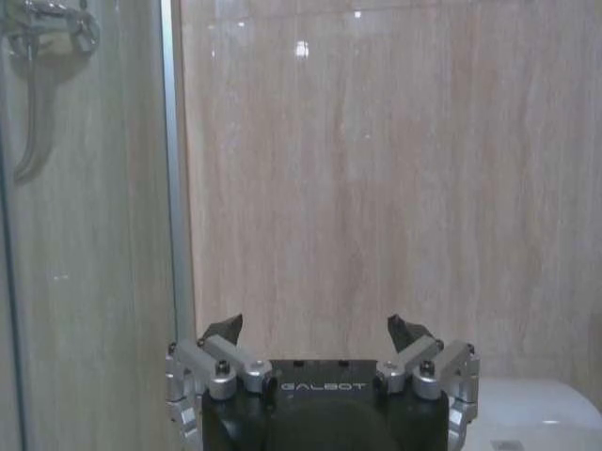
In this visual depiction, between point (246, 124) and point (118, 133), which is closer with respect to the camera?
point (118, 133)

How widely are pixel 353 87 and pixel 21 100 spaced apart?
2.147 feet

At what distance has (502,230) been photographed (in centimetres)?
68.0

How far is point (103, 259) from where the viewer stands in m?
0.61

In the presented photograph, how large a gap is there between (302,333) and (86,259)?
1.547 feet

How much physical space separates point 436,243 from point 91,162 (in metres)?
0.74

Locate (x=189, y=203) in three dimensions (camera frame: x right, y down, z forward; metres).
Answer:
(-0.272, -0.049, 0.716)

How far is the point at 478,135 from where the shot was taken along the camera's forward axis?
0.67 m

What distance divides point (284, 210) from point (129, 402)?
43.5 cm

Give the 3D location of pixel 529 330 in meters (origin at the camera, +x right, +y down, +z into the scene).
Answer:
(0.514, 0.171, 0.693)

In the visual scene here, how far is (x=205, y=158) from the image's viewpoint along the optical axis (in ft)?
2.33

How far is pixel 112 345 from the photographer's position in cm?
61.6

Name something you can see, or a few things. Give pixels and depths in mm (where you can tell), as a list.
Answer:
- chrome shower fitting [47,28]: 557 mm
- beige marble-look tiled wall [376,169]: 683 mm
- silver metal frame strip [176,169]: 683 mm
- glass shower panel [86,244]

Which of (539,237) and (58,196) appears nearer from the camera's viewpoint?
(58,196)

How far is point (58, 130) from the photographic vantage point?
58.8cm

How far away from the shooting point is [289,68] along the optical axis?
2.238 ft

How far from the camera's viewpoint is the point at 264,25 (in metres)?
0.68
